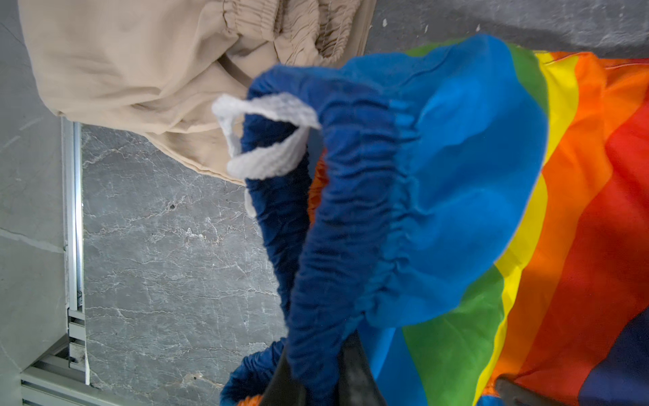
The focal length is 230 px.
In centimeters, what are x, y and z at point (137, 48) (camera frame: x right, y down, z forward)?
(-13.6, -9.9, 16.5)

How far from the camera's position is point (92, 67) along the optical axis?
0.174m

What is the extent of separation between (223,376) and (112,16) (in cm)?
33.5

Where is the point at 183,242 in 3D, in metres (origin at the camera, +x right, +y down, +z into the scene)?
(-0.149, 0.048, 0.241)

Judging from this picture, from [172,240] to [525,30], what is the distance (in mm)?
364

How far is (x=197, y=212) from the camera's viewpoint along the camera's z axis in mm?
233

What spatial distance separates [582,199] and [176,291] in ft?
1.262

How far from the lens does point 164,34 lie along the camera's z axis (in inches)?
6.27

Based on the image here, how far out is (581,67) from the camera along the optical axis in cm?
16.2

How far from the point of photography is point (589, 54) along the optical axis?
0.164 metres

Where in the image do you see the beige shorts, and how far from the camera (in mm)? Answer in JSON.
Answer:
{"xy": [140, 70], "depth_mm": 170}

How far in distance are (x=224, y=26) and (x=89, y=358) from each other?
39.6 centimetres

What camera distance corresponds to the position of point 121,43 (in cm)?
16.7

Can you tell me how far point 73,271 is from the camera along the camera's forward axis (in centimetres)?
28.3

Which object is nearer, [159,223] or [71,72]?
[71,72]

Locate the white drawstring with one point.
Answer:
(267, 165)

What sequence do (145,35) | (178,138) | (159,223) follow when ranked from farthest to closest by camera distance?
(159,223) > (178,138) > (145,35)

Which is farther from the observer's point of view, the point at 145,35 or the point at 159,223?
the point at 159,223

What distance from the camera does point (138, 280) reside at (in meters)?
0.256
